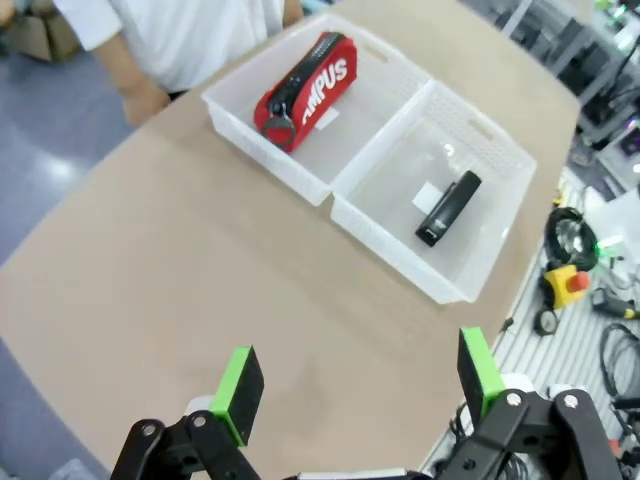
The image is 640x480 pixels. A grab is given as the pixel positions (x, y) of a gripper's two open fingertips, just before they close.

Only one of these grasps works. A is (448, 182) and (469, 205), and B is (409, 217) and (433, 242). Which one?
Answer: A

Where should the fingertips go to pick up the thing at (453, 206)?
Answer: [[432, 196], [460, 220]]

